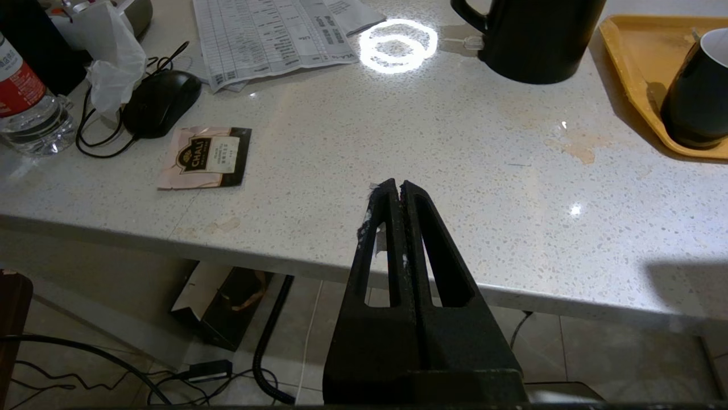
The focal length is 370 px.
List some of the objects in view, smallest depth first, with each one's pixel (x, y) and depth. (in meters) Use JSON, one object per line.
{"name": "black cup", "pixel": [694, 110], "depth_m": 0.383}
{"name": "clear plastic bottle", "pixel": [34, 121], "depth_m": 0.386}
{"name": "tea bag packet", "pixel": [199, 156], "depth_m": 0.405}
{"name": "black computer mouse", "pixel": [156, 105], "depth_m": 0.428}
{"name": "white tissue", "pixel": [119, 63], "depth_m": 0.433}
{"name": "large black mug", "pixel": [532, 41], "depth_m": 0.457}
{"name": "yellow tray", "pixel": [646, 52], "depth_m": 0.529}
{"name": "black power adapter", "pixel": [219, 369], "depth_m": 1.059}

